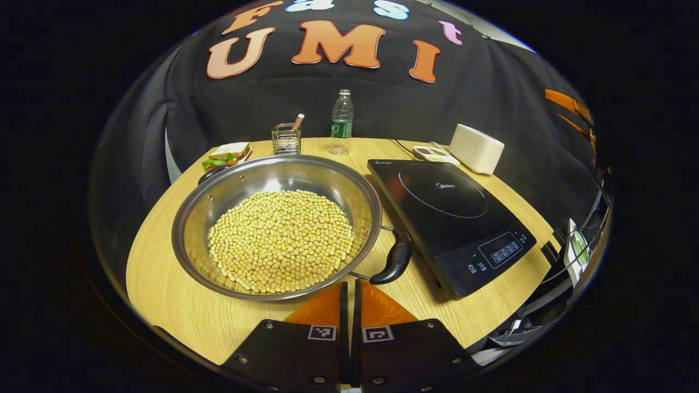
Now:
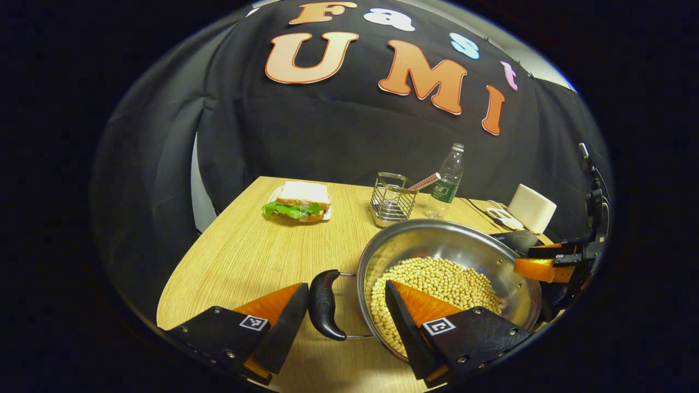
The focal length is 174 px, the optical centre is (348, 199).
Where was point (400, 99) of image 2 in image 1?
[313, 66]
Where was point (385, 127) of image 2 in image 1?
[302, 91]
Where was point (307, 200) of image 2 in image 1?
[226, 152]
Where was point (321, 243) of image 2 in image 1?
hidden
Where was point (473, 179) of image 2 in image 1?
[411, 125]
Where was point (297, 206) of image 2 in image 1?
[220, 157]
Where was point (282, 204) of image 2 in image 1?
[211, 159]
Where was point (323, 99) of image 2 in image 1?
[251, 82]
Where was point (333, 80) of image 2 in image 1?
[256, 66]
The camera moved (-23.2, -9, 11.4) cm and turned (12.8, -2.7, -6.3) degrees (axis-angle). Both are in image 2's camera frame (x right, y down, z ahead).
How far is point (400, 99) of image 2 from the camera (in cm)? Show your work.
Same point in image 1: (313, 66)
Lens distortion: too large to triangulate
Depth by eye ≈ 48.8 cm
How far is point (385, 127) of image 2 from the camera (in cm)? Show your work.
Same point in image 1: (302, 91)
Lens distortion: too large to triangulate
Depth by eye ≈ 54.0 cm
